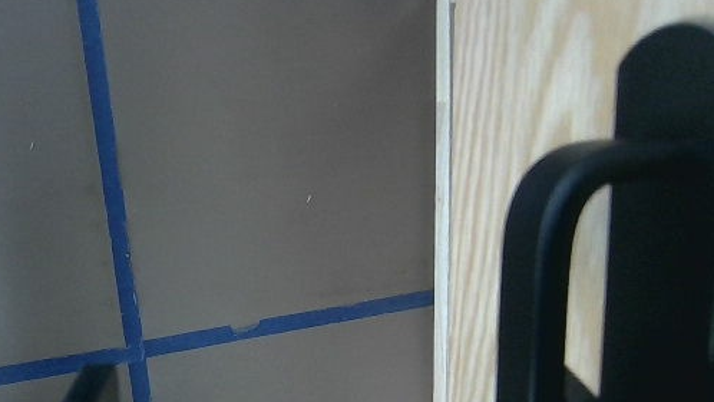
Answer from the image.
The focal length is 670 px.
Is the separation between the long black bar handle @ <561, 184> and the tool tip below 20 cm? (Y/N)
Y.

